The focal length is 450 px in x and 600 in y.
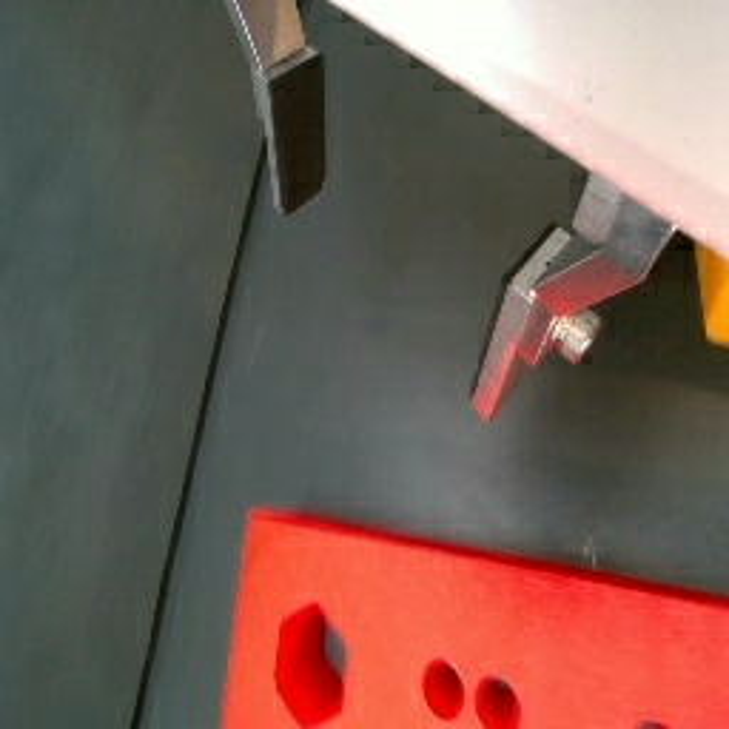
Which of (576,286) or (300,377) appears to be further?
(300,377)

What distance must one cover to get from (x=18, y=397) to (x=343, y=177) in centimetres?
21.2

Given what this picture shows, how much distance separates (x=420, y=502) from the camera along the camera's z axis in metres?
0.235

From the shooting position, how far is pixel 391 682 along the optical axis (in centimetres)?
17.7

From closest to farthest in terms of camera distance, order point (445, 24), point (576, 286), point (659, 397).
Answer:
1. point (445, 24)
2. point (576, 286)
3. point (659, 397)

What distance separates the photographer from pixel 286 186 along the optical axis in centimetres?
16.5

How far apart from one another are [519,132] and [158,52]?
0.736 feet

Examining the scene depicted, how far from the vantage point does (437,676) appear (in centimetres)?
18.0

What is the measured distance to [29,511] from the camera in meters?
0.247

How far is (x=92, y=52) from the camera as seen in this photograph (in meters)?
0.262

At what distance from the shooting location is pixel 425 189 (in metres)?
0.266

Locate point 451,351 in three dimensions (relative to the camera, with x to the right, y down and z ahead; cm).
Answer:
(5.2, -0.7, 24.3)

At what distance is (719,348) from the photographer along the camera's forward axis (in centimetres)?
19.9

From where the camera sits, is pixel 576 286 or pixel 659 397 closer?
pixel 576 286

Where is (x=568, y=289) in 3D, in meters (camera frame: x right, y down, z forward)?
(0.047, -0.013, 0.099)

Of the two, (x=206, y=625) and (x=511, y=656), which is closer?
(x=511, y=656)

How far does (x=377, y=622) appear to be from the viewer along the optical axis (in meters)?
0.183

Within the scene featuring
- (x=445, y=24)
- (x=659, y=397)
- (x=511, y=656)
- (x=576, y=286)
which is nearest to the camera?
(x=445, y=24)

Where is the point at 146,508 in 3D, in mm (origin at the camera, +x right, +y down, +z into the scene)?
(-129, 65, 274)

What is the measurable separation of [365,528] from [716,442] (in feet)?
0.538

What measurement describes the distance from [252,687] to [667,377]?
21.7 cm

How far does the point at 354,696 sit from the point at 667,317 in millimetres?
191

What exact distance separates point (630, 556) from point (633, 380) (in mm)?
61
